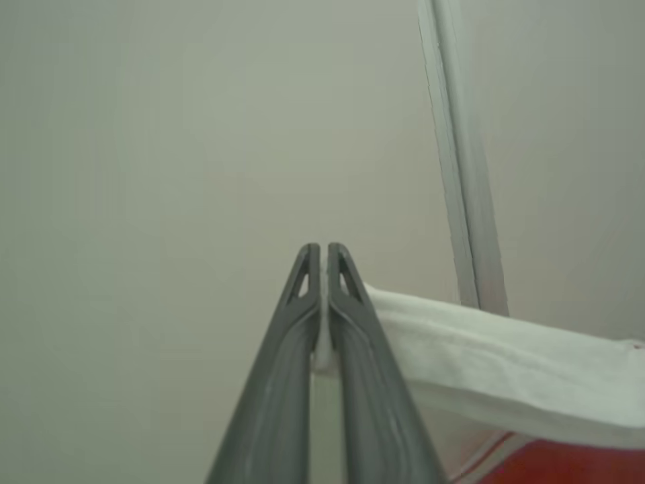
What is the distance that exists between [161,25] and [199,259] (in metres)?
0.295

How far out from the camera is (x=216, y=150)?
1.398ft

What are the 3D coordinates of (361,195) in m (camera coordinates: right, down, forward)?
(0.053, -0.063, 0.441)

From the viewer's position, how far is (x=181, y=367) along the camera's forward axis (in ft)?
1.268

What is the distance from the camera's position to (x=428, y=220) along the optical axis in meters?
0.448

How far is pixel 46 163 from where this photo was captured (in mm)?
400

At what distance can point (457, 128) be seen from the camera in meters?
0.471

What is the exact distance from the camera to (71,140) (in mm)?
406

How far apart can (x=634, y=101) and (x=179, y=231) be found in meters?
0.747

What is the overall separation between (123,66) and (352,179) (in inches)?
12.51

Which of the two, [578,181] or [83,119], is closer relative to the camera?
[83,119]

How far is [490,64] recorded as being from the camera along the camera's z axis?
0.490 m

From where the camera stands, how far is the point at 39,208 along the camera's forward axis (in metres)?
0.391

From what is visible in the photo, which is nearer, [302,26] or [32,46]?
[32,46]

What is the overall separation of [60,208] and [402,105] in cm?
46.6

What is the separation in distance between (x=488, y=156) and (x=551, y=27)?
0.274m

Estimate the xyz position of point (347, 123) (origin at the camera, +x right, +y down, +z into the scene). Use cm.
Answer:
(3.5, -16.6, 45.4)

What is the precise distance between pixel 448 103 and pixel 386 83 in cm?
9.8

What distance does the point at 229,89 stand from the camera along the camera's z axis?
440mm

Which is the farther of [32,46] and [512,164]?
[512,164]

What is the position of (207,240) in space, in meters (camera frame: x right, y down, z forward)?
(-0.142, -0.001, 0.409)
